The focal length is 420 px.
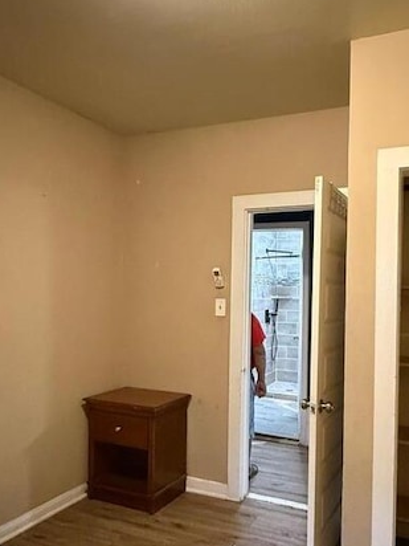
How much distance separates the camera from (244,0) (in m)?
1.78

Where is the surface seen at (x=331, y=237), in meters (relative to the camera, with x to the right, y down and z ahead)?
(0.64, -0.16, 2.05)

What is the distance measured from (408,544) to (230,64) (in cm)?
287

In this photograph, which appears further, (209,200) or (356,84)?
(209,200)

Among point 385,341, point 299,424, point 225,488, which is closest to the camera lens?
point 385,341

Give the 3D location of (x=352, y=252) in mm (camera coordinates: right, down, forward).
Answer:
(695, -85, 1885)

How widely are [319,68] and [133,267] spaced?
1917 mm

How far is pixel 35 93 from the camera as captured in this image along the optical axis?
278 cm

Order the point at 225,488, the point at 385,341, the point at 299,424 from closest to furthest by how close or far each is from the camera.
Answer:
the point at 385,341, the point at 225,488, the point at 299,424

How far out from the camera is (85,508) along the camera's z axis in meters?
2.80

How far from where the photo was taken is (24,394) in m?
2.64

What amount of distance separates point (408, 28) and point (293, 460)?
10.8 ft

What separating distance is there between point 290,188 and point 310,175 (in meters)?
0.15

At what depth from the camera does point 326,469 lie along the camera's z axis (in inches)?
79.4

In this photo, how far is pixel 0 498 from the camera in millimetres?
2471

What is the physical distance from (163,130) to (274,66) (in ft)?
3.97

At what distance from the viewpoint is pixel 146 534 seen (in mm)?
2444

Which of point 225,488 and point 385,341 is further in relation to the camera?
point 225,488

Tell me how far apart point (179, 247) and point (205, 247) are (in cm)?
22

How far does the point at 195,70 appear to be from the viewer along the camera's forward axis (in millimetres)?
2368

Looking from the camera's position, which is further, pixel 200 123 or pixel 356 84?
pixel 200 123

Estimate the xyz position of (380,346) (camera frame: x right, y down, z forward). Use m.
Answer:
(0.80, 0.34, 1.79)

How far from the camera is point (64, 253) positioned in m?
2.94
